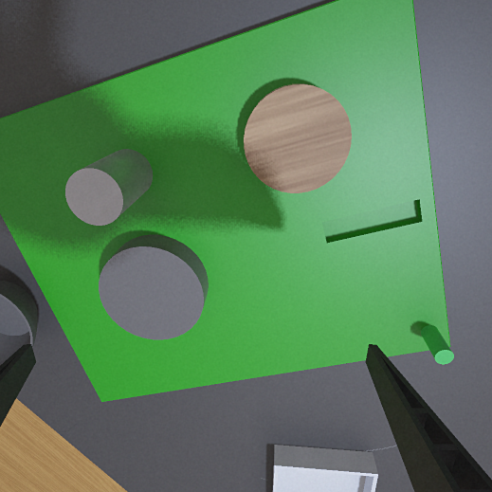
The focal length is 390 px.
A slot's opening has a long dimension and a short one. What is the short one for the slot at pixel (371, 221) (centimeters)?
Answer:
1 centimetre
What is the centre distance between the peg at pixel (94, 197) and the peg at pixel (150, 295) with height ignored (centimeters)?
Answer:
6 centimetres
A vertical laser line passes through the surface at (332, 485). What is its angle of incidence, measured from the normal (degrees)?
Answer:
0°
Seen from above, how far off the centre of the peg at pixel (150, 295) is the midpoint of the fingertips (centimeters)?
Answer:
4 centimetres
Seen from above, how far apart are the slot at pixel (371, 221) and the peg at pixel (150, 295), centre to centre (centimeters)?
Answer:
11 centimetres
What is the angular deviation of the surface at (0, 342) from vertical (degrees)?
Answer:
27°
